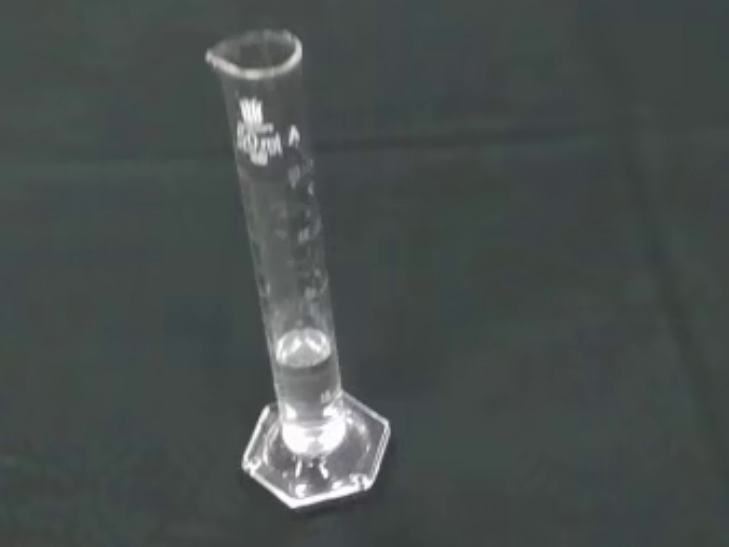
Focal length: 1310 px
**How far away from the viewer does the graduated cylinder sit? Reply in plain English.**
The estimated depth of the graduated cylinder from the camera is 18.9 inches.

**What's the camera depth reading for the spot at column 574, row 35? Reply in plain English.**
From the viewpoint of this photo, the spot at column 574, row 35 is 31.2 inches away.

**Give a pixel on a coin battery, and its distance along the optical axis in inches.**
There isn't a coin battery in this view.

